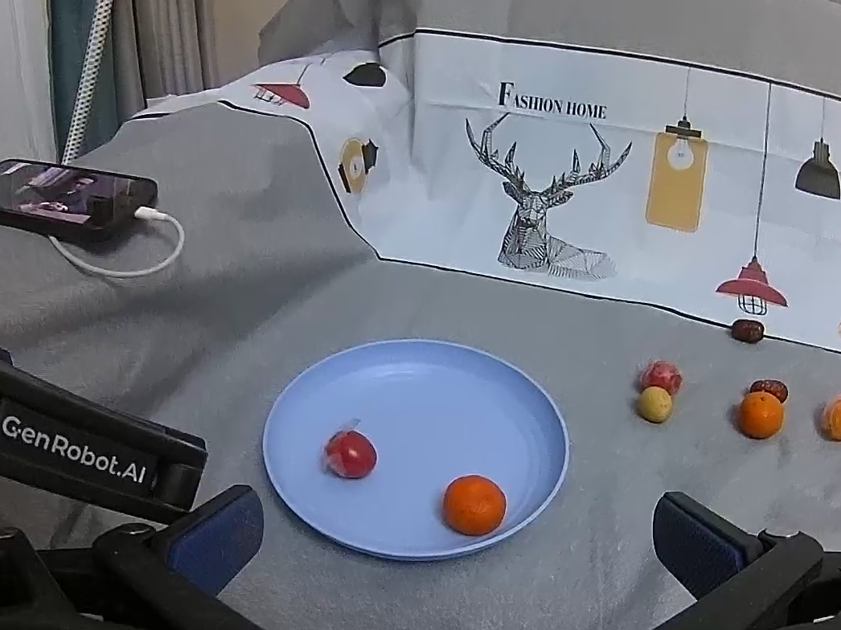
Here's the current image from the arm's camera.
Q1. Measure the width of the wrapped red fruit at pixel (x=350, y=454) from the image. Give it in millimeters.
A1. about 33 mm

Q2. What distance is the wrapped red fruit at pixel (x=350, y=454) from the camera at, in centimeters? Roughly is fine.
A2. about 37 cm

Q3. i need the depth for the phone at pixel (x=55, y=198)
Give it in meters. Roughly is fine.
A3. about 0.33 m

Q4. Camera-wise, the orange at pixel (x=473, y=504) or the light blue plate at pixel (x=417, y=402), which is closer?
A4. the orange

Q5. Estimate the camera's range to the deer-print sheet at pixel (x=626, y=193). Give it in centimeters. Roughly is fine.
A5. about 63 cm

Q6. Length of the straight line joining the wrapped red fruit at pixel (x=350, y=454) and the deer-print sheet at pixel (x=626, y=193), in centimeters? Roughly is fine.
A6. about 44 cm

